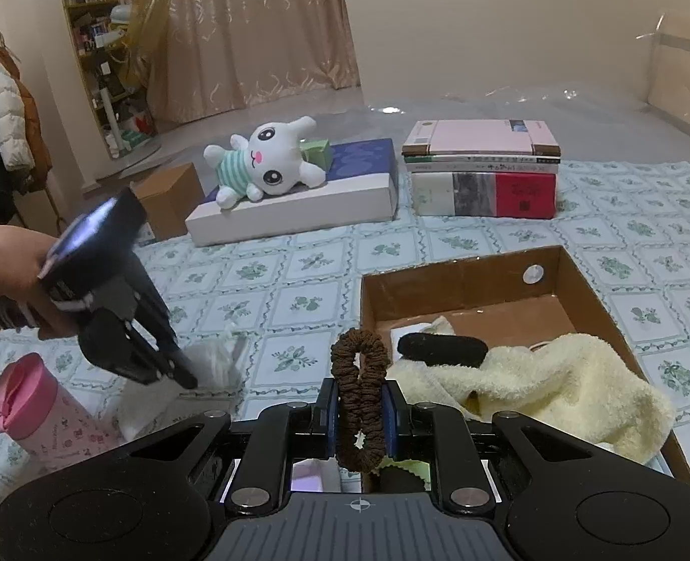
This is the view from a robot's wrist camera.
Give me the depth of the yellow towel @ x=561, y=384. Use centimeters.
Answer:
Depth: 20.7cm.
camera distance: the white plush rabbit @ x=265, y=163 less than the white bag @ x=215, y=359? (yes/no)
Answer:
no
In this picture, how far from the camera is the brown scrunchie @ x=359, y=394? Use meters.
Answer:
Around 0.114m.
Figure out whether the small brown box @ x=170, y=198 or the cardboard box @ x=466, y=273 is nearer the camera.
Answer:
The cardboard box is nearer the lens.
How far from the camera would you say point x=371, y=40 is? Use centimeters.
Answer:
Looks like 112.1cm.
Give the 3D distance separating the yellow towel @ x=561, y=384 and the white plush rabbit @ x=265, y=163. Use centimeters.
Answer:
Just about 49.5cm.
